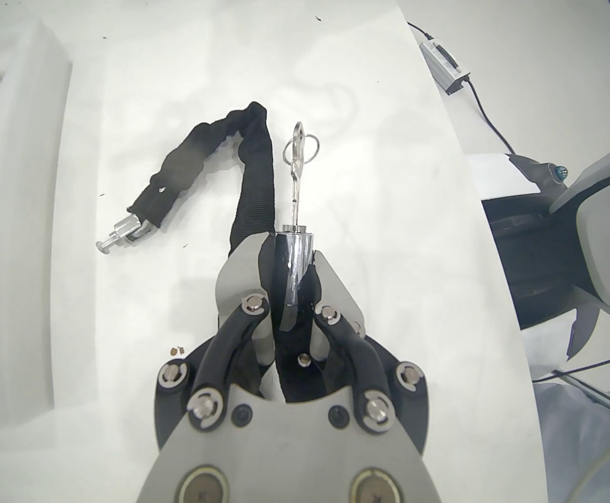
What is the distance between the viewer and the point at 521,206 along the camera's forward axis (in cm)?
56.6

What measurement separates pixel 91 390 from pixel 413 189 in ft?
0.982

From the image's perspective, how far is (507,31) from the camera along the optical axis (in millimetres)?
1301

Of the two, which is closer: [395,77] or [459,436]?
[459,436]

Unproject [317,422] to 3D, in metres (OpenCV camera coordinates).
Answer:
(0.006, 0.042, 0.056)

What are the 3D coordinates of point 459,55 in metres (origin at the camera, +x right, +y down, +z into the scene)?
(0.931, -1.120, 1.163)

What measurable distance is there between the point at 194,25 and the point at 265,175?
19.8 cm

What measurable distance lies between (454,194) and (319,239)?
146 millimetres

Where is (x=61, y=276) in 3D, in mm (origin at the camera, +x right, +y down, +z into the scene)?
(-168, 14, 157)

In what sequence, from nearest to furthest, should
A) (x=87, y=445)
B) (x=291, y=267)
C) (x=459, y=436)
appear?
(x=291, y=267), (x=87, y=445), (x=459, y=436)

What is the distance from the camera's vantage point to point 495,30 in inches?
50.37

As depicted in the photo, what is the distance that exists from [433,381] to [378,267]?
0.327 ft

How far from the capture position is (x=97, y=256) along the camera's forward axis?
163mm

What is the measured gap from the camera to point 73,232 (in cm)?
16.4

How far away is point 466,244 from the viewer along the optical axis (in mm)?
207

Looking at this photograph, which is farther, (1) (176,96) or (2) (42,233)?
(1) (176,96)

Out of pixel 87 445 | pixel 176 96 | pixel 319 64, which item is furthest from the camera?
pixel 319 64

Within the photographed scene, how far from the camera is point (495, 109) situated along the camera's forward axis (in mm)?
1113

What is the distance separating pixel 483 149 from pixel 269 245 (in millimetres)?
1412

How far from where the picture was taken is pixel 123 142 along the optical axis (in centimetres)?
18.3

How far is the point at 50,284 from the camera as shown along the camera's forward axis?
0.508 feet

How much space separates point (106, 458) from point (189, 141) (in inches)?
9.08

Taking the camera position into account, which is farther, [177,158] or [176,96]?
[176,96]
